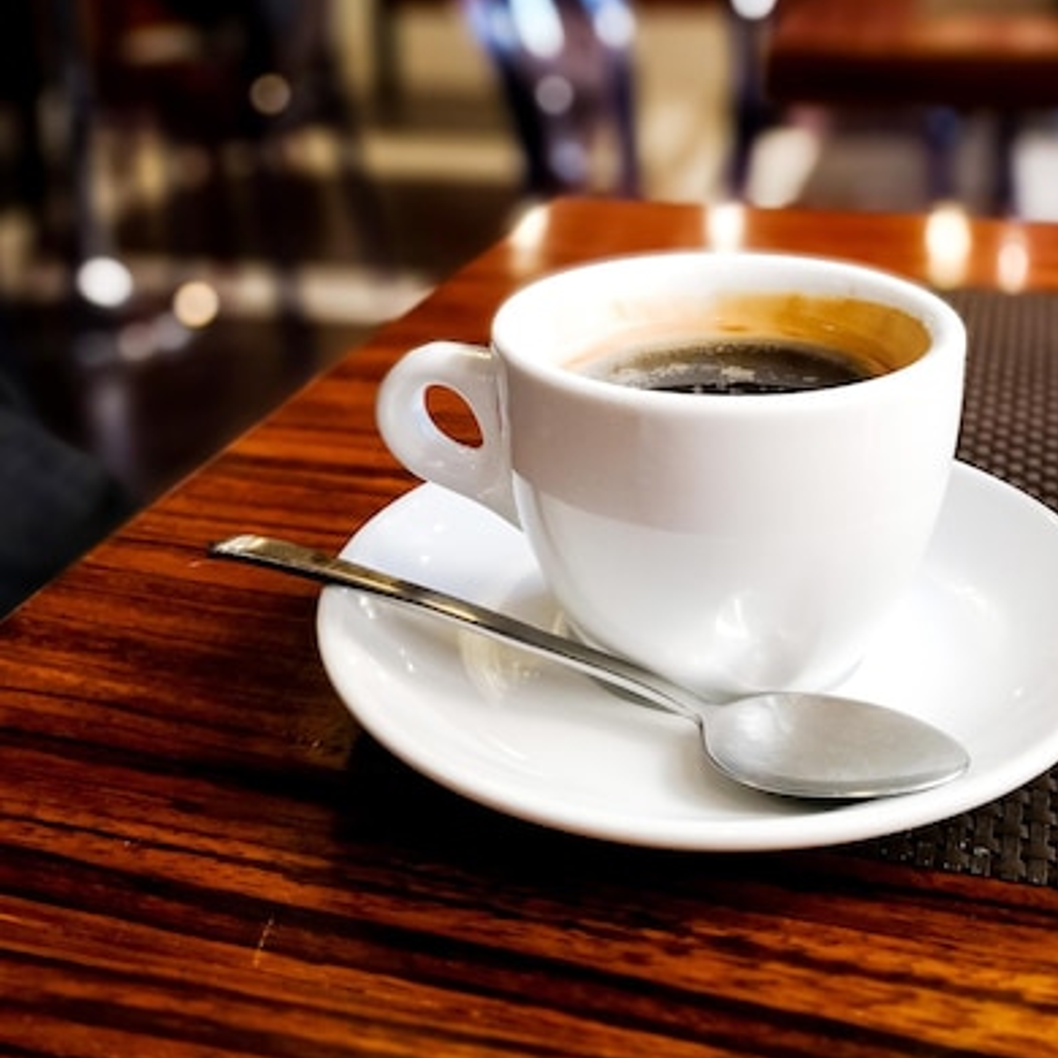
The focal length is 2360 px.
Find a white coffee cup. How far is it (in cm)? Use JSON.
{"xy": [703, 470], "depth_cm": 40.6}
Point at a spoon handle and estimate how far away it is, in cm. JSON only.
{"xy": [459, 617], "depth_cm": 41.8}
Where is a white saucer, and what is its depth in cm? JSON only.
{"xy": [649, 769], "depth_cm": 39.6}
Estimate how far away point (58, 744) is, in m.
0.414
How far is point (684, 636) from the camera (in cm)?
42.1
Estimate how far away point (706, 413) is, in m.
0.402
